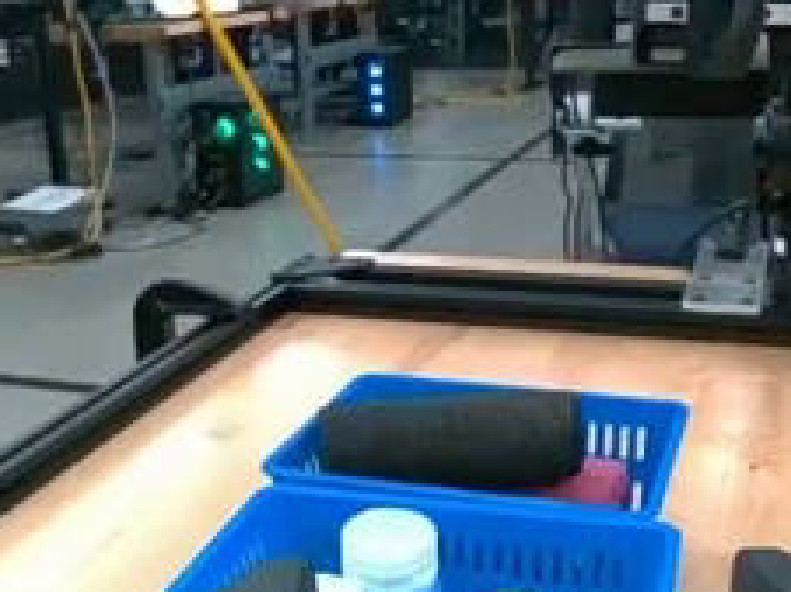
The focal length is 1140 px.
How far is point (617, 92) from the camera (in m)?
1.127
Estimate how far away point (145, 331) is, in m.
0.774
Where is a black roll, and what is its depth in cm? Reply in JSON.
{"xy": [446, 436], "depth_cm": 44.4}
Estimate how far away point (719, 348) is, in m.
0.726
